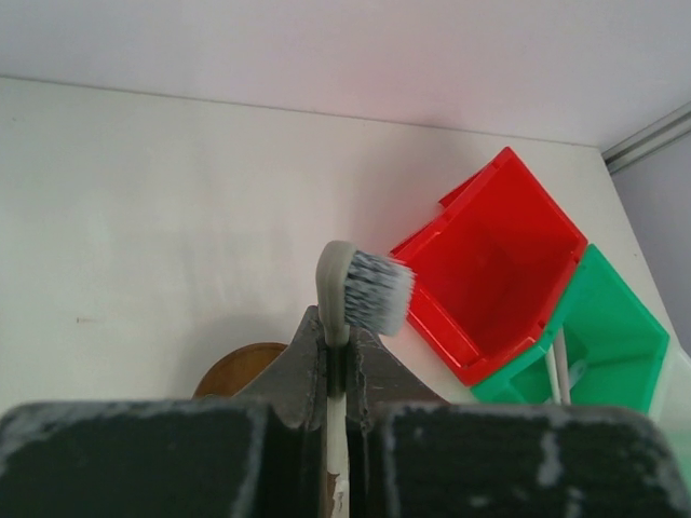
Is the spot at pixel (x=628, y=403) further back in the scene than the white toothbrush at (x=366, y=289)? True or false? True
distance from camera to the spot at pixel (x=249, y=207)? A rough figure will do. 37 cm
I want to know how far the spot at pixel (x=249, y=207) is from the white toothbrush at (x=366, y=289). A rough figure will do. 27 cm
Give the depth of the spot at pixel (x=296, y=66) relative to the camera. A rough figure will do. 37 cm
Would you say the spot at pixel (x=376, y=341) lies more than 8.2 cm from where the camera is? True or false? True
